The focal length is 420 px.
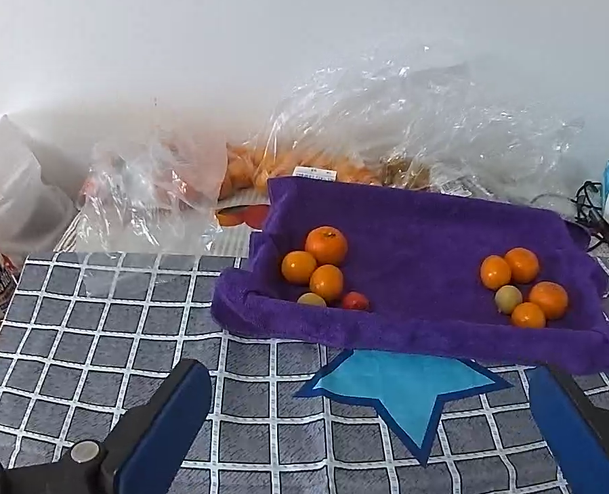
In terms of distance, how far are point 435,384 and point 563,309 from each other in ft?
0.497

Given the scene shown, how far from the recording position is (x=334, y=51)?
52.0cm

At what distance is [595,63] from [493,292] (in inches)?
17.18

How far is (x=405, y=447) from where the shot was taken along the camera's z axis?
0.267 metres

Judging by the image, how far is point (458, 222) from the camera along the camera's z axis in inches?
18.53

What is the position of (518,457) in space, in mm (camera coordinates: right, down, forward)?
(152, 158, 249)

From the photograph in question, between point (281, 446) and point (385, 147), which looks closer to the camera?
point (281, 446)

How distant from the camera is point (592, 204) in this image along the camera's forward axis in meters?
0.547

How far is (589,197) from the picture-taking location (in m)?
0.563

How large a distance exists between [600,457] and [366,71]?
0.465 m

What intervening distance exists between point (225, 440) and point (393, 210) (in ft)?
1.048

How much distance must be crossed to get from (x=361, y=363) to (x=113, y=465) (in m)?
0.282

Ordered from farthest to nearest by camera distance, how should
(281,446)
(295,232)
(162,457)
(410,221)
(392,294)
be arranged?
(410,221) → (295,232) → (392,294) → (281,446) → (162,457)

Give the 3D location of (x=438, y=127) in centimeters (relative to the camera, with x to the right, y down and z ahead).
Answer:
(17.8, -16.3, 52.5)

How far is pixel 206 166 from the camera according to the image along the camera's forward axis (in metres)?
0.482

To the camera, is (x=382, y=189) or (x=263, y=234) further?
(x=382, y=189)

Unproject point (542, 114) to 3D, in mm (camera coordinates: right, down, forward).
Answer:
(308, -180, 465)

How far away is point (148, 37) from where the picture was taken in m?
0.511

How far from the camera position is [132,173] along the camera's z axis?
457 millimetres

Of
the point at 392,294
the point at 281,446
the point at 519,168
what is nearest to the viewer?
the point at 281,446

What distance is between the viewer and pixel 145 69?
1.766ft

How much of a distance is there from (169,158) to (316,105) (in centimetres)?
19.8

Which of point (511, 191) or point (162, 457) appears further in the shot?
point (511, 191)
